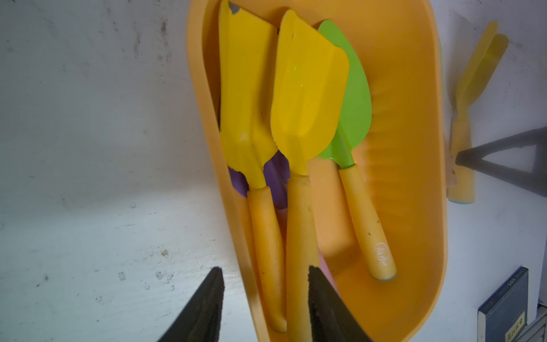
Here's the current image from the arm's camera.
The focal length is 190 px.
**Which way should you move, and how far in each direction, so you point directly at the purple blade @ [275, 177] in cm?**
That's 0.4 cm right and 1.6 cm up.

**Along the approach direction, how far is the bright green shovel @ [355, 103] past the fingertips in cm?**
Looks like 11.4 cm.

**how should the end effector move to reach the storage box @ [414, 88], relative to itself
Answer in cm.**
Go 11.0 cm right, 7.3 cm up and 9.3 cm forward.

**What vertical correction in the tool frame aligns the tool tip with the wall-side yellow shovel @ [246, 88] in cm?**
The wall-side yellow shovel @ [246, 88] is 7.6 cm up.

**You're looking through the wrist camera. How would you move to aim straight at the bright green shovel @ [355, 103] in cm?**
Just 7.6 cm right and 6.0 cm up.

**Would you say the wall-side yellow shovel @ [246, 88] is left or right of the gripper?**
The answer is left.

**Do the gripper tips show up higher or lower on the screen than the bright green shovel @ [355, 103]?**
In the photo, the gripper tips appear lower than the bright green shovel @ [355, 103].

